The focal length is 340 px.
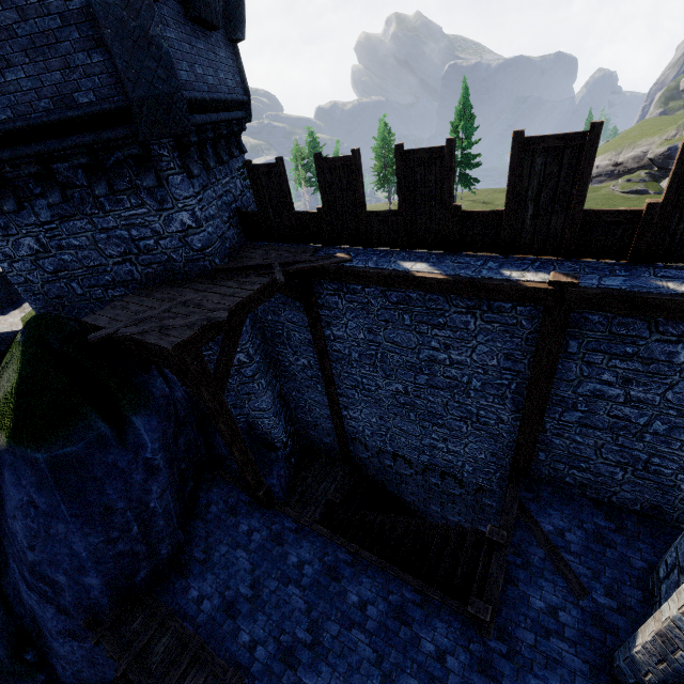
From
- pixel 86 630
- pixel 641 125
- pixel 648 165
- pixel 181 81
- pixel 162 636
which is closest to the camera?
pixel 181 81

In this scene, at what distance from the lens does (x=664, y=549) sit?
6500 mm

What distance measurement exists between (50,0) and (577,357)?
9.78 m

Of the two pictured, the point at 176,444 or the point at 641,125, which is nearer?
the point at 176,444

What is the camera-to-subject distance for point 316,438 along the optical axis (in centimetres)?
1246

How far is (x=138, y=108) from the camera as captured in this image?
5578 millimetres

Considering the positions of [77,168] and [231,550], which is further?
[231,550]

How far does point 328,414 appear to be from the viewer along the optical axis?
1109cm

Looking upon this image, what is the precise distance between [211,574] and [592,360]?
8650 millimetres

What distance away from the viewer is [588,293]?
5.16 meters

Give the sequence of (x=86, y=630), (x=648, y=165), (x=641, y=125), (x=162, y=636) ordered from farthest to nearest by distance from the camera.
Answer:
1. (x=641, y=125)
2. (x=648, y=165)
3. (x=86, y=630)
4. (x=162, y=636)

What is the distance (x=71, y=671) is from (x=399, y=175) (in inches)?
522

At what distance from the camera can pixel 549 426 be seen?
6996mm

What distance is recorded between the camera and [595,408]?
6262mm

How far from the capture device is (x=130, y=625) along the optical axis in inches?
269

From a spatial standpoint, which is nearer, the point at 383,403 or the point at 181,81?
the point at 181,81

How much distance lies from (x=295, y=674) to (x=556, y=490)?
639cm

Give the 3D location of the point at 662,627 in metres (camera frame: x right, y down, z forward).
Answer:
(3.81, 3.41, 4.07)

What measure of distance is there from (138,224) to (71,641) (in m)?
9.36

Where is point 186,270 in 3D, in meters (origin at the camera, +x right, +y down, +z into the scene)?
(-3.54, -1.62, 7.78)

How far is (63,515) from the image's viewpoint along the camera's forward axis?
21.6ft

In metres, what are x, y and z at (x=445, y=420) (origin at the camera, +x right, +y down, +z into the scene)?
(2.55, 1.95, 8.47)

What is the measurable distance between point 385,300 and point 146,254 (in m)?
5.36
